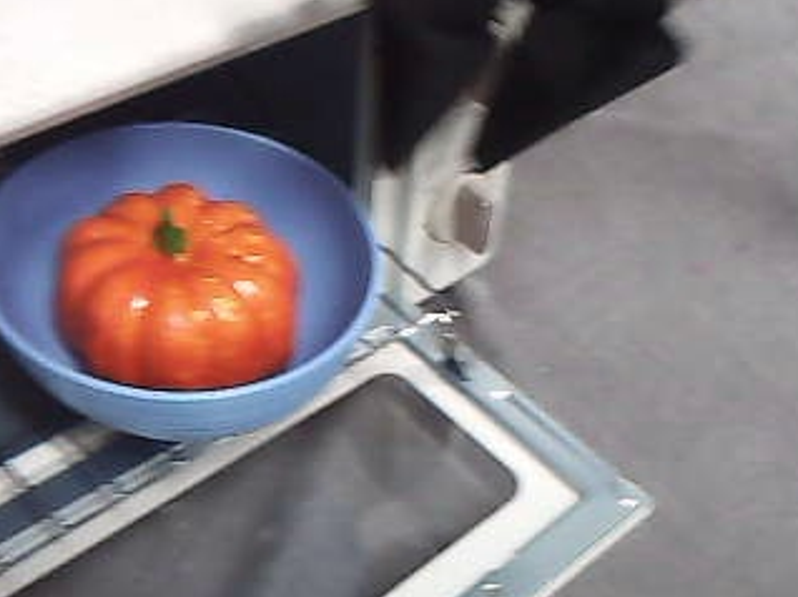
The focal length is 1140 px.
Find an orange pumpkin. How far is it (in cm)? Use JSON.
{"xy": [176, 287], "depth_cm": 38.5}
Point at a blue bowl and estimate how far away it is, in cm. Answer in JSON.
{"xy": [66, 184], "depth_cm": 41.5}
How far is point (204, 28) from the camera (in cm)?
35.9
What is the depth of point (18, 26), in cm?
34.4
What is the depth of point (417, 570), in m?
0.448
